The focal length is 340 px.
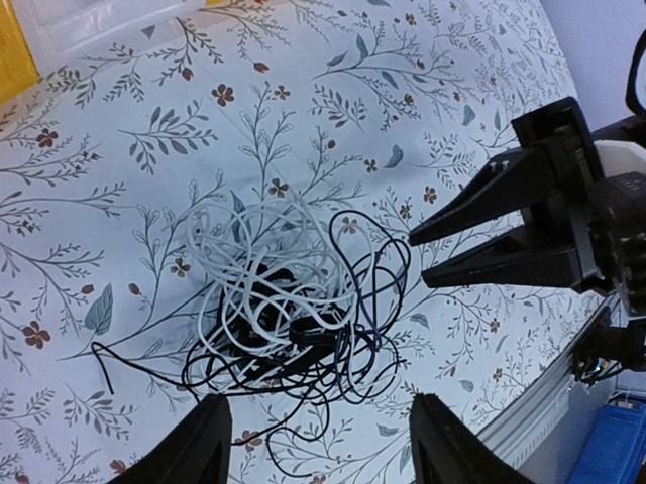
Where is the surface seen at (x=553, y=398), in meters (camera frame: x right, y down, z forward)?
(0.365, 0.252, 0.410)

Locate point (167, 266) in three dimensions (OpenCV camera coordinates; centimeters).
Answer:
(-9.7, 1.9, 20.3)

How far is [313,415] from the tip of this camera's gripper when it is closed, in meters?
0.169

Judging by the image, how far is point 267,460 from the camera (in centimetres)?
22.1

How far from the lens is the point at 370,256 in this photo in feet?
0.886

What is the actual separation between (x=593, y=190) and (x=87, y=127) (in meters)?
0.290

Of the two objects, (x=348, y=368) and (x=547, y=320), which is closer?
(x=348, y=368)

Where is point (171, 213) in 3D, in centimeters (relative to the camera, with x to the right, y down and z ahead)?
(-9.5, -1.5, 20.6)

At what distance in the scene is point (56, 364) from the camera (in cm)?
16.4

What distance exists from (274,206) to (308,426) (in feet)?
0.552

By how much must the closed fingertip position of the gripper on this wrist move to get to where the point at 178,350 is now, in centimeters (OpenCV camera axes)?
(-9.2, 2.1, 10.8)

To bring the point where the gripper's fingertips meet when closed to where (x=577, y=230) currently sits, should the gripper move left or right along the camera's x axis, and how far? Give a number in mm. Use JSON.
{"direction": "right", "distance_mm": 120}

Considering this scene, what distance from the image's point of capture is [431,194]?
305 mm

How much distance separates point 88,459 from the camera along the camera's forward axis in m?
0.164

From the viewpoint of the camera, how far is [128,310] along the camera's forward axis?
19.0cm

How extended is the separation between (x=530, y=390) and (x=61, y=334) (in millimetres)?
520

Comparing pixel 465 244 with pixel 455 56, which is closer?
pixel 465 244

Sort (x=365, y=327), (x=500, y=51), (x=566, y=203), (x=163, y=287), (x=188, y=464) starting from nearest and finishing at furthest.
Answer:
(x=188, y=464) < (x=566, y=203) < (x=163, y=287) < (x=365, y=327) < (x=500, y=51)

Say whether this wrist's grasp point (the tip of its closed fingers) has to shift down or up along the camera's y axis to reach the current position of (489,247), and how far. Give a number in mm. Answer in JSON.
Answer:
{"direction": "up", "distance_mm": 46}

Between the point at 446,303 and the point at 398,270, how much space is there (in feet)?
0.224

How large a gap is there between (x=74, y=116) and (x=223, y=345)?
181 mm

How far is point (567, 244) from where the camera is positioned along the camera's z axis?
137 mm

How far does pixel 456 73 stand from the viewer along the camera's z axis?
0.342m

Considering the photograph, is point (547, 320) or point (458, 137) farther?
point (547, 320)

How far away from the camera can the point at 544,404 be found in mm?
398

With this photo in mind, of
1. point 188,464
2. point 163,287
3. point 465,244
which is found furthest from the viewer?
point 465,244

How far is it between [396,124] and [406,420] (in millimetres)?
270
